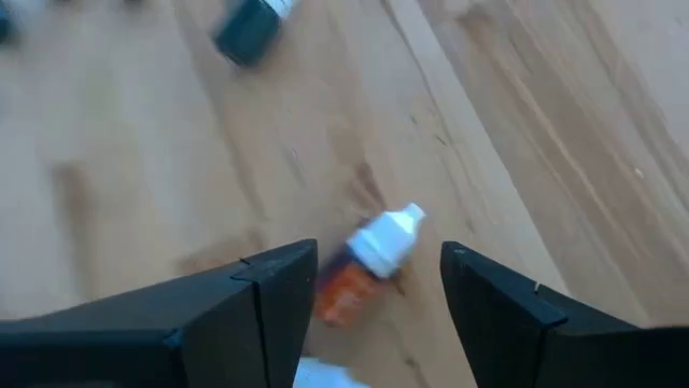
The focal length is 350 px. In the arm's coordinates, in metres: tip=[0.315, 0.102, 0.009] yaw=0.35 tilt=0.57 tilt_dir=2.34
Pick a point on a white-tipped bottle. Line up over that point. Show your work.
White-tipped bottle: at (367, 262)
Spot straight below the gripper: (384, 254)
Offset right in the picture ~ -0.006 m
Offset up in the picture ~ -0.002 m
Picture right, in the arm's axes = (cos(yaw), sin(yaw)) = (cos(0.35), sin(0.35)) = (0.939, 0.343)
Picture up, in the arm's axes = (-sin(yaw), cos(yaw)) = (-0.343, 0.939)
Move = offset right * picture right + offset up * picture up = -0.006 * (0.939, 0.343) + (-0.002) * (-0.343, 0.939) = (-0.005, -0.004) m
Goal = tip + move = (0.315, 0.102) + (-0.005, -0.004) = (0.310, 0.098) m
Length of the move = sqrt((-0.005)**2 + (-0.004)**2) = 0.006 m
Lined up already (within 0.02 m)? 0.006 < 0.02, so yes
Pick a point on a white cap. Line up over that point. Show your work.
White cap: at (381, 243)
Spot straight below the gripper: (384, 254)
Offset right in the picture ~ -0.001 m
Offset up in the picture ~ 0.005 m
Picture right, in the arm's axes = (cos(yaw), sin(yaw)) = (cos(0.35), sin(0.35)) = (0.939, 0.343)
Picture up, in the arm's axes = (-sin(yaw), cos(yaw)) = (-0.343, 0.939)
Move = offset right * picture right + offset up * picture up = -0.001 * (0.939, 0.343) + 0.005 * (-0.343, 0.939) = (-0.003, 0.004) m
Goal = tip + move = (0.315, 0.102) + (-0.003, 0.004) = (0.312, 0.106) m
Length of the move = sqrt((-0.003)**2 + 0.004**2) = 0.005 m
Lined up already (within 0.02 m)? 0.005 < 0.02, so yes
